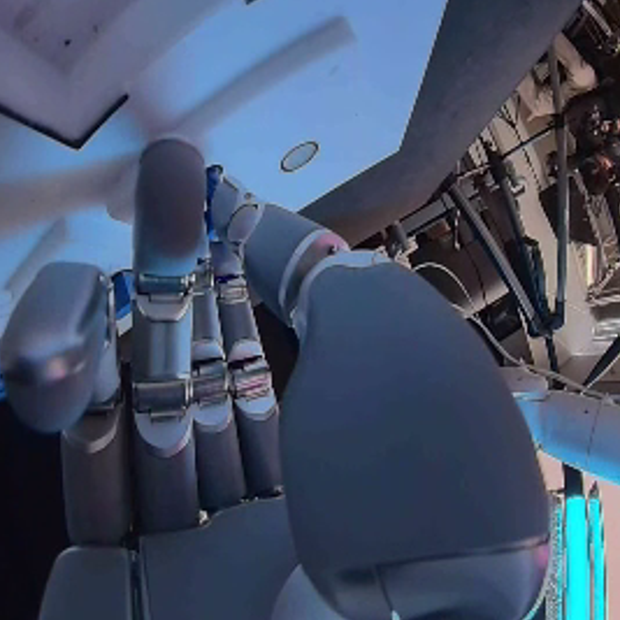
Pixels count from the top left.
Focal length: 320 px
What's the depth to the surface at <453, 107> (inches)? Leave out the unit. 8.9
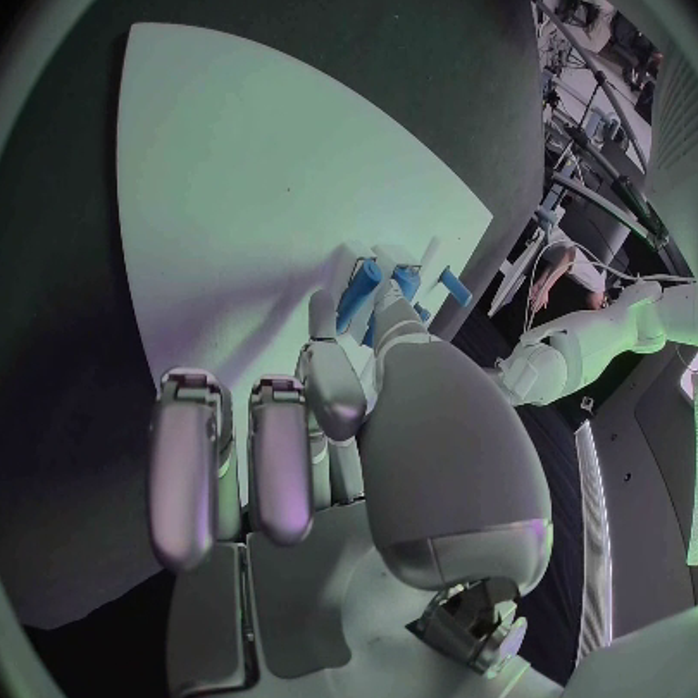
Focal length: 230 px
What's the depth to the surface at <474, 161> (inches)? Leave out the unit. 6.7
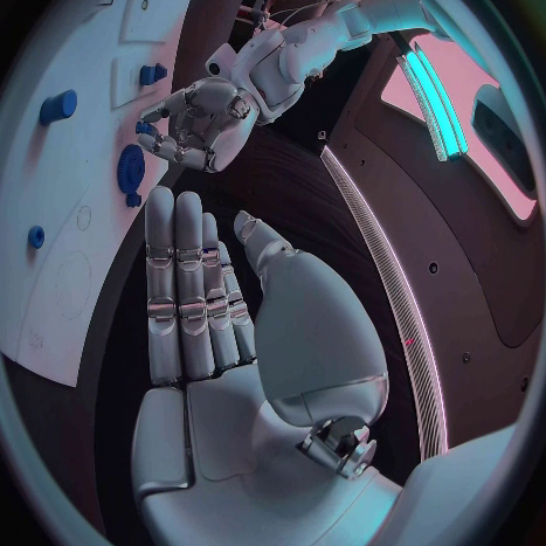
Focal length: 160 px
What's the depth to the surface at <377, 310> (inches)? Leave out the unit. 32.7
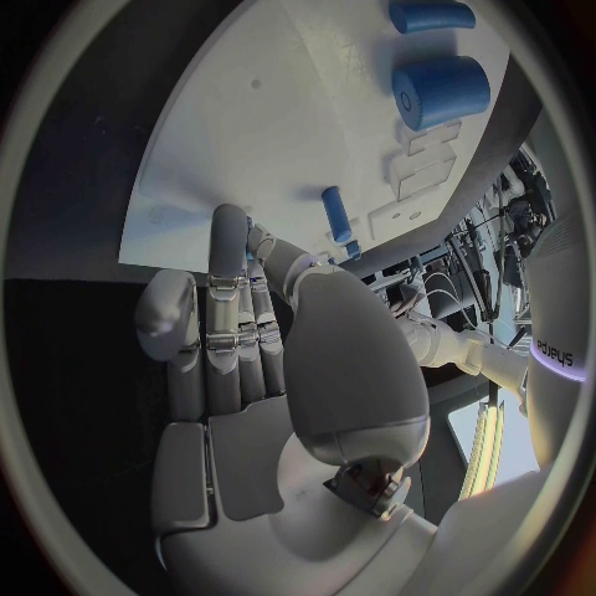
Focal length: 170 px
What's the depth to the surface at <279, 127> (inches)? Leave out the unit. 3.2
